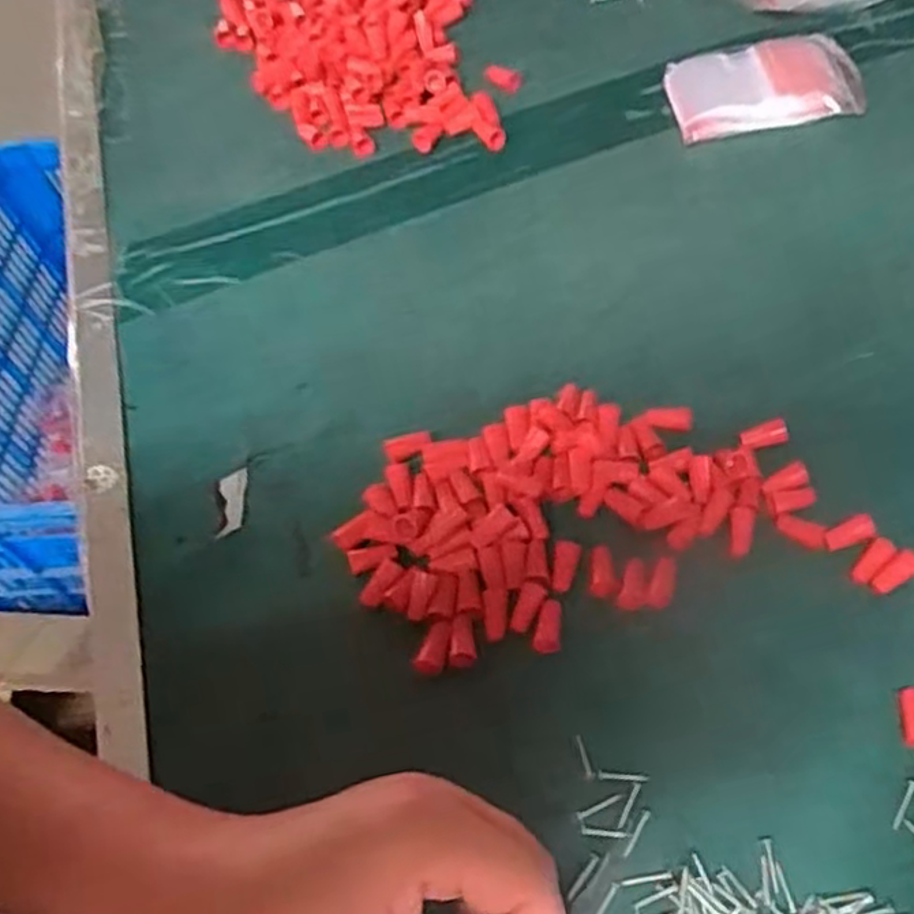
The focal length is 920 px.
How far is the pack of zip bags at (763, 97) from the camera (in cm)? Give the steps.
Edge pixels: (668, 103), (858, 70)
Actual size ≈ 11.8 cm
Size in the image = √((858 − 668)² + (103 − 70)²) = 193 px
Distance = focal length × actual size / size in the image = 920 × 11.8 / 193 = 56.2 cm
